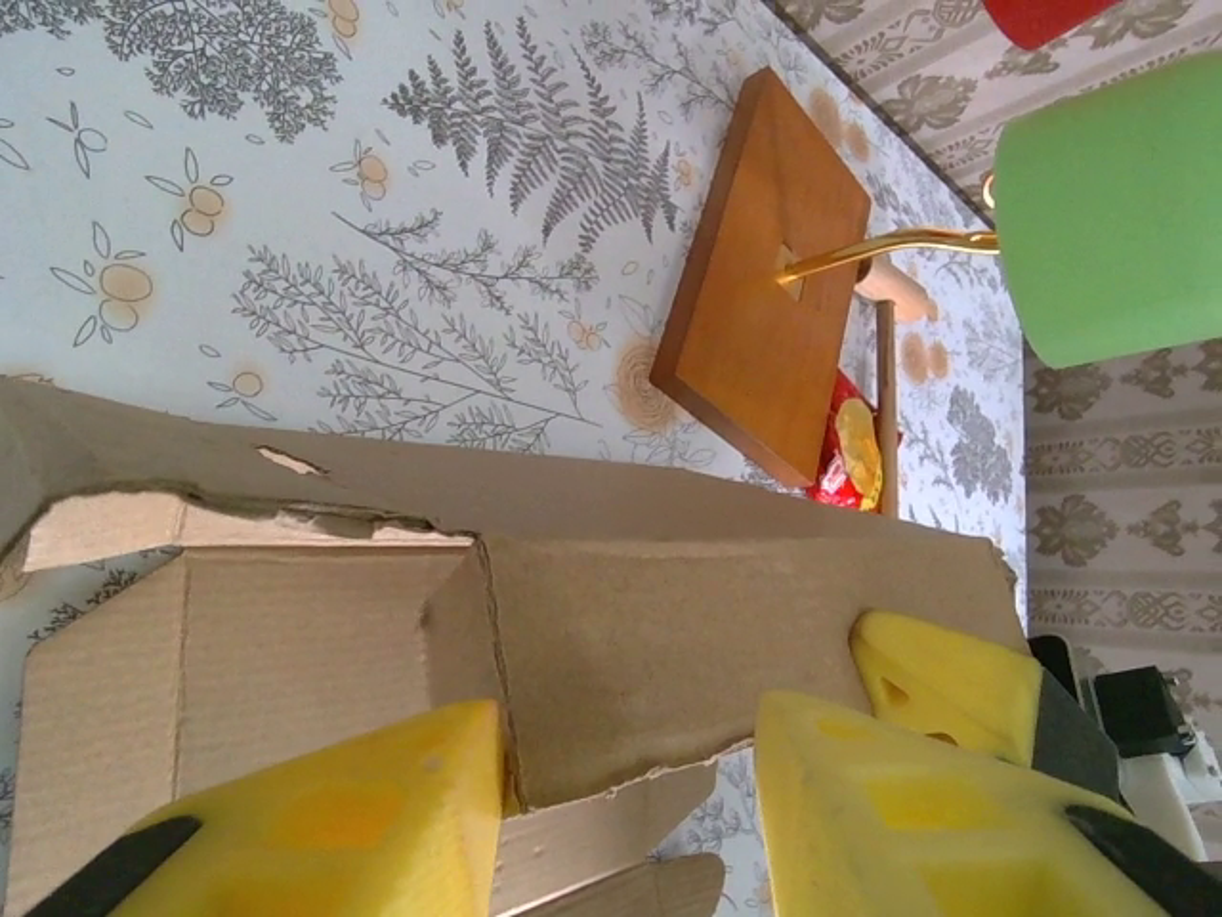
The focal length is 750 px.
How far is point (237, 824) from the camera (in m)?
0.064
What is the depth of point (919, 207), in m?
0.582
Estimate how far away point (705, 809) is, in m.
0.359
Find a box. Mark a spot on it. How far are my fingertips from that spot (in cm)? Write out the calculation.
Where the fingertips would meet: pixel (631, 732), depth ≈ 9.4 cm
Box: pixel (358, 583), depth ≈ 25.1 cm
Ahead = object depth - fingertip depth = 25.1 - 9.4 = 15.7 cm
Right of the fingertips ≈ -8.9 cm
Down from the fingertips ≈ 0.7 cm
Distance = sqrt(ahead^2 + right^2 + down^2) = sqrt(15.7^2 + (-8.9)^2 + 0.7^2) = 18.1 cm
